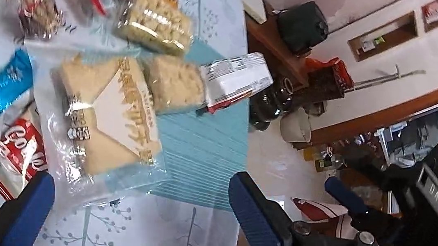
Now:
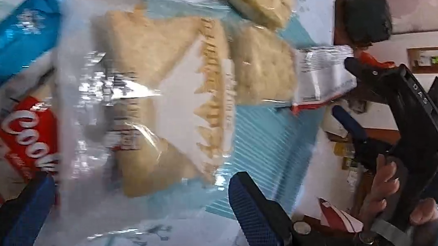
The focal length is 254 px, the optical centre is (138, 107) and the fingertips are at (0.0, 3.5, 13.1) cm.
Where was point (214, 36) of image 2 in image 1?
[129, 68]
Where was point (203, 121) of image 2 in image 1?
[130, 121]
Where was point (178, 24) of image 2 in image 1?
[104, 64]
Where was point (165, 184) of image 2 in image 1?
[115, 166]
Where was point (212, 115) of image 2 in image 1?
[136, 117]
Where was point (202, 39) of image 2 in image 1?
[120, 71]
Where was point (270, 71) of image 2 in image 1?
[178, 83]
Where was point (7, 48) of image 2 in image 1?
[1, 91]
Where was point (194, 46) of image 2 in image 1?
[116, 76]
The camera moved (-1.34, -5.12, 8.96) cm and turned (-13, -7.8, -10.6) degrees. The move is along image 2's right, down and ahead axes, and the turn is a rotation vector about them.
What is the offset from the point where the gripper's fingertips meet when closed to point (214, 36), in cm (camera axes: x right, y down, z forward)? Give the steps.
Match in image 1: (129, 68)
Lens distortion: too large to triangulate
Estimated depth ≈ 16.8 cm
Right of the camera ≈ 5.3 cm
Down from the camera ≈ -5.0 cm
From the fingertips = (right, down, depth) - fingertips = (5.3, -5.0, 16.8) - (0.0, 3.5, 13.1) = (5.3, -8.5, 3.7) cm
Between the fingers? no
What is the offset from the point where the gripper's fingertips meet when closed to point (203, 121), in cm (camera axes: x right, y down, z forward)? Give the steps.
Match in image 1: (130, 121)
Lens distortion: small
With the camera's turn undone = (130, 121) rotated by (13, 7.8, 10.6) degrees = (168, 65)
Shift in y = 65 - 121 = -56 px
Pixels from centre = 65 - 107 = -42 px
Depth = (focal length * move down - pixels from centre * move ahead) / shift = (254 * (-5.12) - (-42) * 8.96) / (-56) = (-1300.48 - (-376.32)) / (-56) = -924.16 / (-56) = 16.5 cm
Right of the camera = (x - centre x) * depth / focal length = (203 - 138) * 16.5 / 254 = 4.2 cm
Down from the camera = (y - centre y) * depth / focal length = (121 - 107) * 16.5 / 254 = 0.9 cm
From the fingertips = (right, down, depth) - fingertips = (4.2, 0.9, 16.5) - (0.0, 3.5, 13.1) = (4.2, -2.6, 3.4) cm
Between the fingers? no
